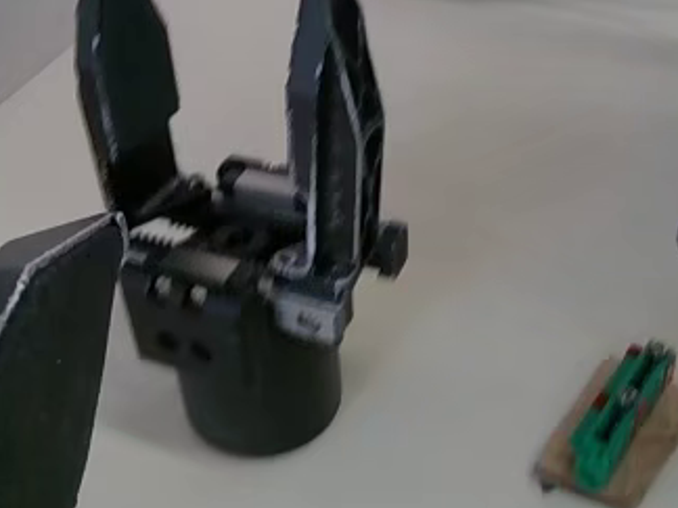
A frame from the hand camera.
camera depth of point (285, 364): 21.2 cm.
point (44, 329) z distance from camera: 7.8 cm.
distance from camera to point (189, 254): 20.1 cm.
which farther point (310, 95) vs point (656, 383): Point (656, 383).
